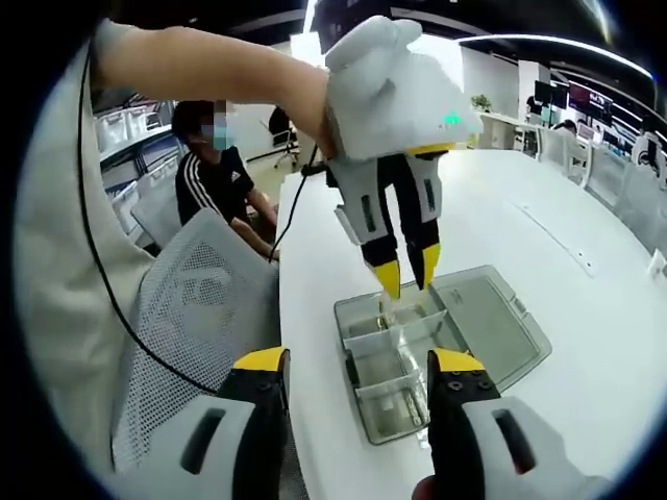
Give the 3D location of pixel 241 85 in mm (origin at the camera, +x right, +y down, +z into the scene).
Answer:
(-87, -138, 126)

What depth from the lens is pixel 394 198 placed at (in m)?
0.51

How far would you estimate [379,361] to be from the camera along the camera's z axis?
0.23 metres

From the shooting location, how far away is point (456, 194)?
49.8 centimetres

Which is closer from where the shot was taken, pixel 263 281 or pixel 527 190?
pixel 263 281

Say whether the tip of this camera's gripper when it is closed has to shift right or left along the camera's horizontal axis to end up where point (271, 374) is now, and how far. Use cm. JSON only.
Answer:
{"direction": "left", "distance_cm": 4.4}

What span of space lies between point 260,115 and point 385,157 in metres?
4.32

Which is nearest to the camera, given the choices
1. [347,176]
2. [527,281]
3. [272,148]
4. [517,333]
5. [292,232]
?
[347,176]

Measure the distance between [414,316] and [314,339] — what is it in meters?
0.13

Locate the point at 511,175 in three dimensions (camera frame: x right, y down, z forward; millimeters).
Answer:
(573, -276, 584)

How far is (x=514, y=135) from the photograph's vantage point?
2.68 m

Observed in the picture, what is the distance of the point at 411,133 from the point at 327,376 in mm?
244

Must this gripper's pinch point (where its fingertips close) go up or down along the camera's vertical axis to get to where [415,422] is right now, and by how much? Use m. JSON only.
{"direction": "down", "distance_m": 0.115}

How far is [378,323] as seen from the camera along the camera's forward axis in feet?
0.88

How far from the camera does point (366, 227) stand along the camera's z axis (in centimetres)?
15.7

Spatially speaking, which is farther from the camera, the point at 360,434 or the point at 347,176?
the point at 360,434

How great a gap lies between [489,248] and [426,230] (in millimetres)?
251

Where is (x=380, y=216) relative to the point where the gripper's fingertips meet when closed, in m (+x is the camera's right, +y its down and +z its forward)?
(0.013, -0.083, 0.030)

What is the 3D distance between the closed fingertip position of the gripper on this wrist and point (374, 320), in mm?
149

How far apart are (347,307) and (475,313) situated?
0.530ft

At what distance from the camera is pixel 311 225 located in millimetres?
463

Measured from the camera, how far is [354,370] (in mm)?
191

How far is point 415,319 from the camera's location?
266mm

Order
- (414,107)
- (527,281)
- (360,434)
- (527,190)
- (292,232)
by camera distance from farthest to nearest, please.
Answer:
(527,190), (292,232), (527,281), (360,434), (414,107)

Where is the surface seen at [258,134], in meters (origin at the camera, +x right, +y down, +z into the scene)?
(-1.687, -2.262, 3.509)

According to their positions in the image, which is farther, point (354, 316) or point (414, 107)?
point (354, 316)

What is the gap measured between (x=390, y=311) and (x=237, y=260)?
226mm
